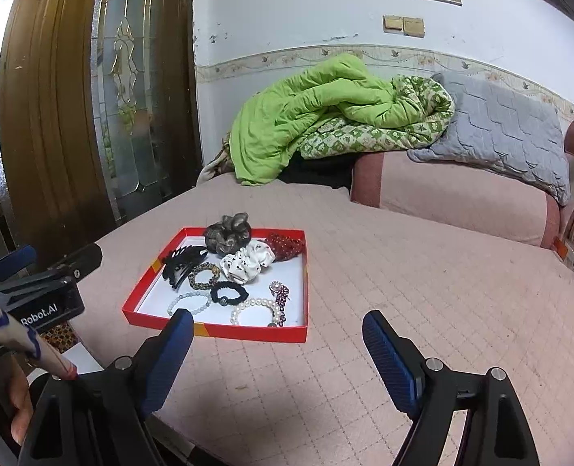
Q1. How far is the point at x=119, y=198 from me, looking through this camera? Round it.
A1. 36 inches

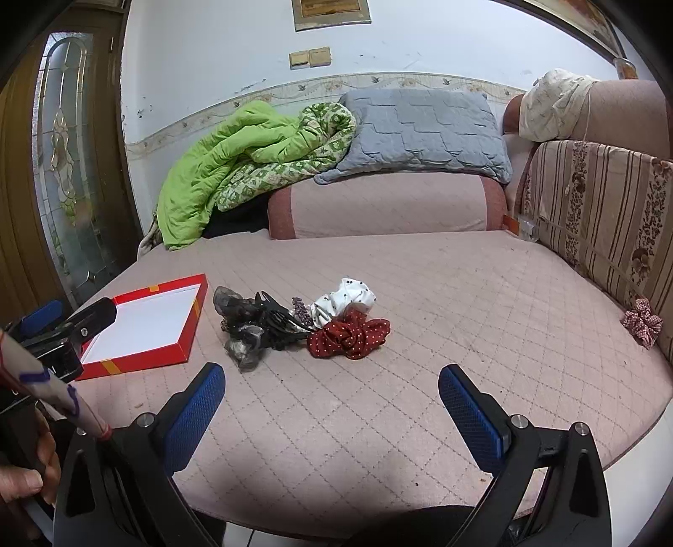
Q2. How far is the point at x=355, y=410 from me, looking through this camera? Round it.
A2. 9 inches

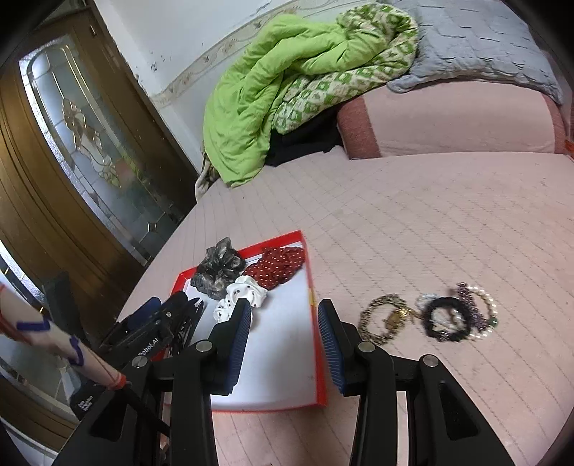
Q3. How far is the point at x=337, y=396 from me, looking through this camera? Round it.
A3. 7 inches

